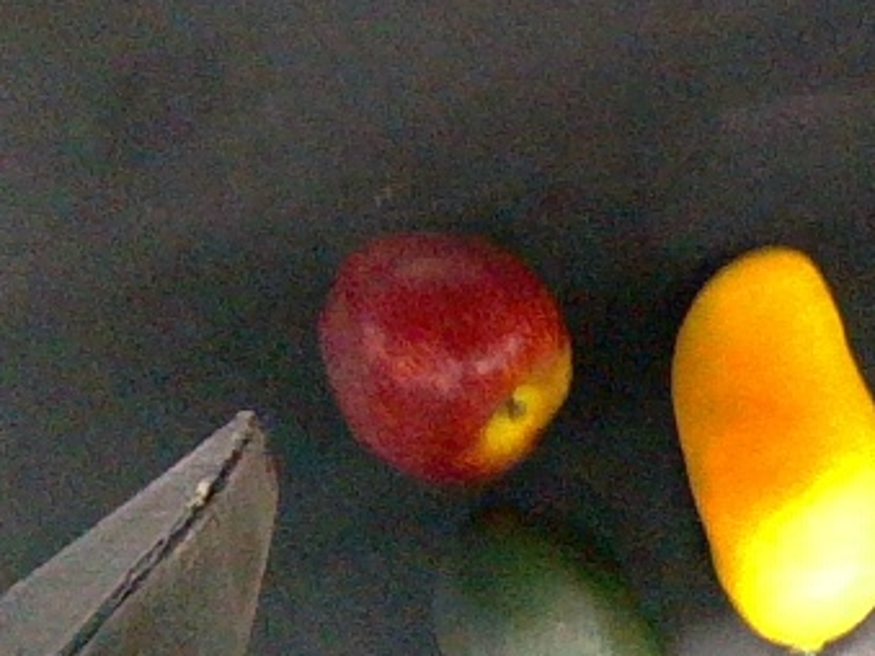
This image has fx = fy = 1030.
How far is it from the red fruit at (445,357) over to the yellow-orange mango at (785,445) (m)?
Around 0.092 m.
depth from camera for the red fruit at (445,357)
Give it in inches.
Around 10.9 in.
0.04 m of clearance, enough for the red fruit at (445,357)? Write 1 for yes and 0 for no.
0
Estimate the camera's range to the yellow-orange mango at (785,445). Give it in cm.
Around 26.3 cm.
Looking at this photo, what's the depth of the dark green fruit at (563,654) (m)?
Around 0.257 m.
